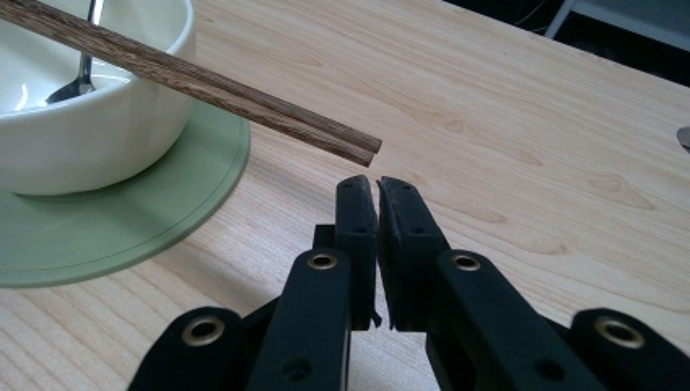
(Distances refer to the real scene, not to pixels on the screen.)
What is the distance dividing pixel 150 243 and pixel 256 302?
0.174ft

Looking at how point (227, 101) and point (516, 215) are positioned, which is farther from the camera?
point (516, 215)

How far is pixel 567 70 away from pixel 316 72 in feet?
0.680

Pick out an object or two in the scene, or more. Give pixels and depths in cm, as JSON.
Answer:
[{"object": "chopsticks", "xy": [196, 80], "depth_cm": 11.2}]

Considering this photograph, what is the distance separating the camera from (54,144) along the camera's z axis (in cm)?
11.4

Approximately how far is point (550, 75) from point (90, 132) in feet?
1.012

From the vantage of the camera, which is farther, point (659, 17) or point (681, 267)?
point (659, 17)

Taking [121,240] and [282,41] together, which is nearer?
[121,240]

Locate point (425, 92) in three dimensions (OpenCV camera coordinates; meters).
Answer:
(0.058, -0.074, 0.249)

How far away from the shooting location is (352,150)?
0.089 m

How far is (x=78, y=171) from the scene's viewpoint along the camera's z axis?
130mm

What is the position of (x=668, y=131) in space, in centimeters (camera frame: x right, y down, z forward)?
(23.4, -4.7, 25.3)

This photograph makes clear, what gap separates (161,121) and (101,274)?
6.8 cm

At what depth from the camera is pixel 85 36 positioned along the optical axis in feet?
0.364

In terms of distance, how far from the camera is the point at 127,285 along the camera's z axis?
144mm

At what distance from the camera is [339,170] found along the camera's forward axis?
0.195 m

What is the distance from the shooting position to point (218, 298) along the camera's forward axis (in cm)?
14.5

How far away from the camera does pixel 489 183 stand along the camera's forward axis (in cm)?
20.2
